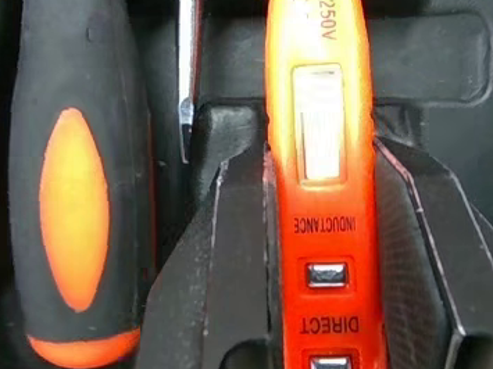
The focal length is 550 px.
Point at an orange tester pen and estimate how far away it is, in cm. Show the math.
Location: (318, 11)
Edges: (265, 111), (372, 106)
Span in the image = sqrt((372 - 265)^2 + (111 - 106)^2) = 107 px
Actual span ≈ 1.8 cm
Depth = focal length * actual span / span in the image = 550 * 1.8 / 107 = 9.3 cm
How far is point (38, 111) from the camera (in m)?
0.10
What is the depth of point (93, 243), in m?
0.10
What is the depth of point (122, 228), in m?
0.10
